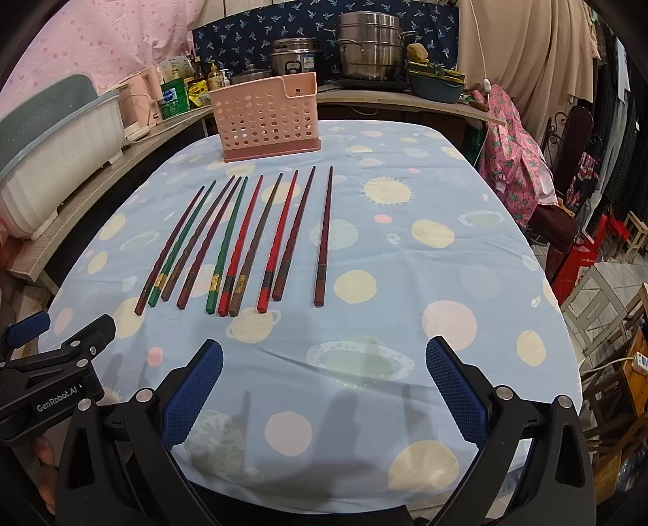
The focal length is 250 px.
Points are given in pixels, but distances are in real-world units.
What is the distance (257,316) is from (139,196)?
40.6cm

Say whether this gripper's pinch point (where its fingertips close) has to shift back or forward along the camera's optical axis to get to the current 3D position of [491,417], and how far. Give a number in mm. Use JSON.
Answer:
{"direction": "back", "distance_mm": 73}

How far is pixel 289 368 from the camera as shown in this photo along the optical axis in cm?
16.4

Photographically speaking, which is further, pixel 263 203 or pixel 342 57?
pixel 342 57

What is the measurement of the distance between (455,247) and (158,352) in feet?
0.975

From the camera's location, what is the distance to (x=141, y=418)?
0.051 metres

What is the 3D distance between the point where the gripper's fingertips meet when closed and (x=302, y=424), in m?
0.062

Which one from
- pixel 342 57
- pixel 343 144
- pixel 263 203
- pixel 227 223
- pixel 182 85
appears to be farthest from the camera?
pixel 342 57

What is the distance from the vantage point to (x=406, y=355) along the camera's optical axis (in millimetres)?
164

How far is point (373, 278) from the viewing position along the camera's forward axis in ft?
0.698

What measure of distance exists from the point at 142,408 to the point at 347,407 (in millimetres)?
122

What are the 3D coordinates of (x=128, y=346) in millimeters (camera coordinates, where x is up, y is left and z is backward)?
(-70, 185, -174)

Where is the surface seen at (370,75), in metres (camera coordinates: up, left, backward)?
(0.779, -0.178, -0.761)

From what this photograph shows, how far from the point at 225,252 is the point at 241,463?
19.6cm

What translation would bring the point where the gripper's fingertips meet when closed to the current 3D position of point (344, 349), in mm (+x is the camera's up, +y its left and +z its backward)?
(-18, -12, -42)

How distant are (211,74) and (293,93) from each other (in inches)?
38.49

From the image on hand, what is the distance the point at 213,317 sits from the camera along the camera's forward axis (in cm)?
19.6

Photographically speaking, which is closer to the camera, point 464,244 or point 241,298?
point 241,298

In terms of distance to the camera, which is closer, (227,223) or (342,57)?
(227,223)

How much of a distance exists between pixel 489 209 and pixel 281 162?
32.2cm

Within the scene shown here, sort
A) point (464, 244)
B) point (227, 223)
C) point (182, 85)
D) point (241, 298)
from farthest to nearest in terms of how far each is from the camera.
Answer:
point (182, 85) > point (227, 223) > point (464, 244) > point (241, 298)

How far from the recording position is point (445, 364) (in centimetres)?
9.0

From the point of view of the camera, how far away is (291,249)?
24.1 cm

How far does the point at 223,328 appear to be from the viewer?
7.42 inches

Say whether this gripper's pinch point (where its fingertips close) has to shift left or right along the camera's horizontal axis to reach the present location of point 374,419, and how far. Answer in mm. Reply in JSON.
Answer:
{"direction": "right", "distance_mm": 29}

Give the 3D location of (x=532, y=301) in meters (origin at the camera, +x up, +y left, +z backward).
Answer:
(-0.028, -0.198, -0.178)

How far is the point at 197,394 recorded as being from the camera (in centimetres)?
8.0
